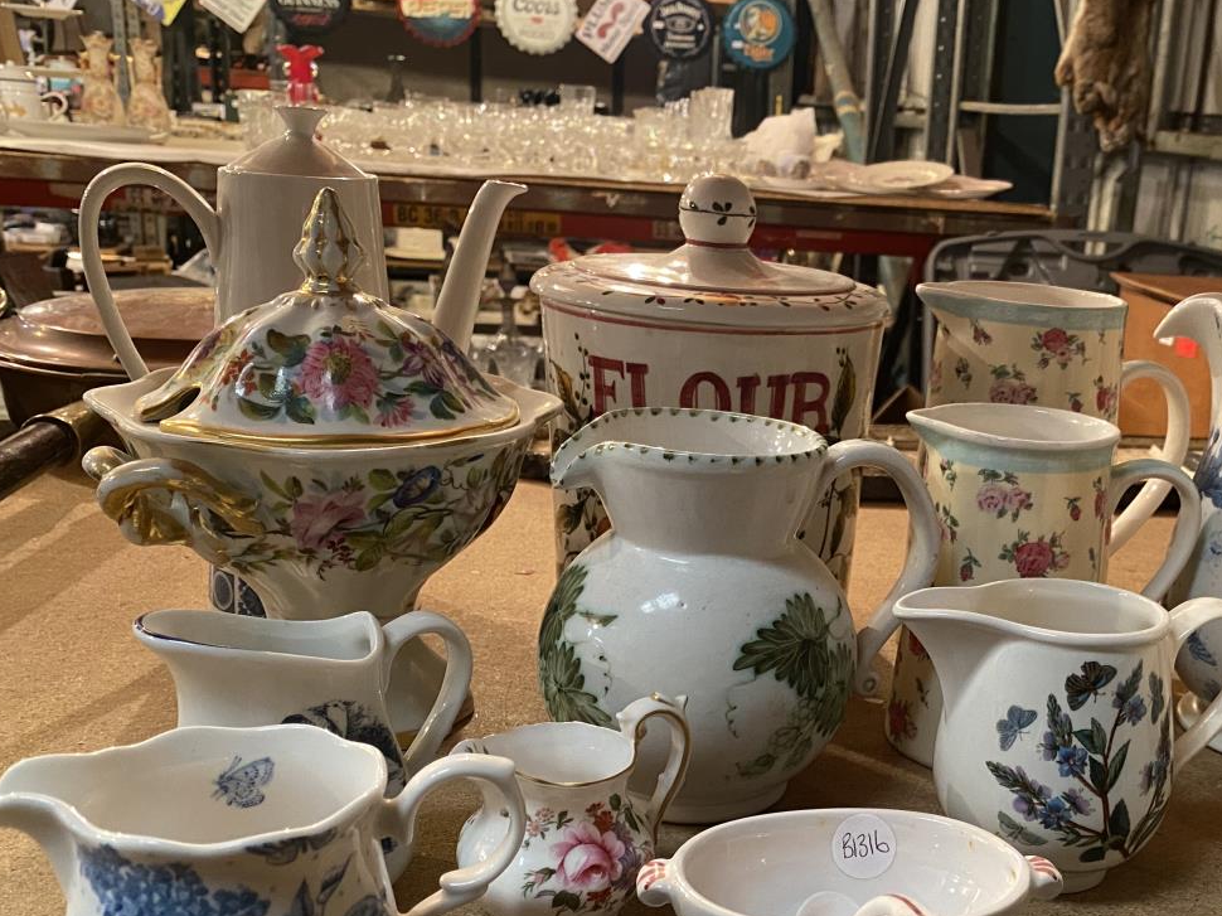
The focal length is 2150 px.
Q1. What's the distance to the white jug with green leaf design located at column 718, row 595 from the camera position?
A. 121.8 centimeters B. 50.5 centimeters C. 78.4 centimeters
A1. C

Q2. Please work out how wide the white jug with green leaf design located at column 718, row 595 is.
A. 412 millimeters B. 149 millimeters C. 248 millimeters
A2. B

